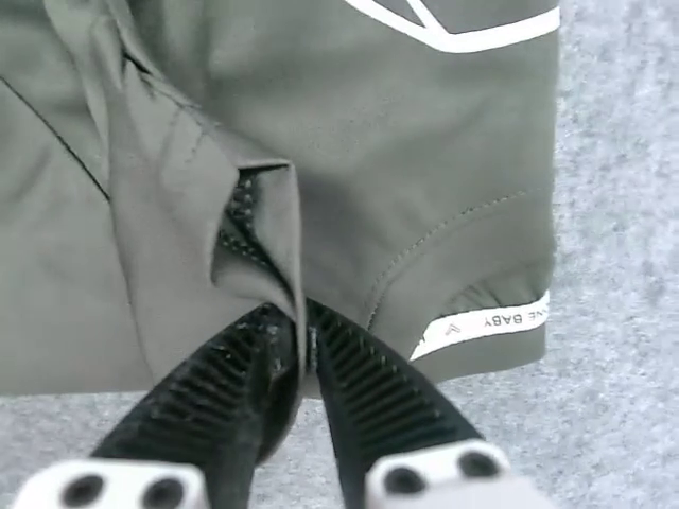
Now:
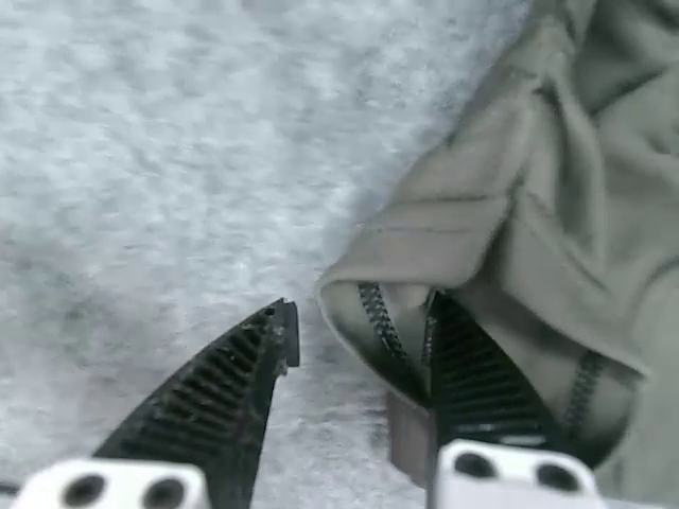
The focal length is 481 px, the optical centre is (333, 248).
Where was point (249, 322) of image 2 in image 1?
on the gripper
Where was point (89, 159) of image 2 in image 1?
out of view
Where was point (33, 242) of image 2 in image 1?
out of view
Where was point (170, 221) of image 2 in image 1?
out of view
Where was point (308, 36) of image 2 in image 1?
out of view
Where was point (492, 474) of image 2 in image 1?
on the gripper
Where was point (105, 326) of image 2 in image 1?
out of view
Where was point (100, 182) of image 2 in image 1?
out of view
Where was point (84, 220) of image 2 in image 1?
out of view
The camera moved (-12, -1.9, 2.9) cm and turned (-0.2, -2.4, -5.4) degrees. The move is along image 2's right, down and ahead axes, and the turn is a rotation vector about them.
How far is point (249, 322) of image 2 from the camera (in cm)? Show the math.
In image 1: it moves with the camera, so can't triangulate
Depth ≈ 11.8 cm
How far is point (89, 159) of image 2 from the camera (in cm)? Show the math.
In image 1: out of view, so can't triangulate
Depth ≈ 12.0 cm
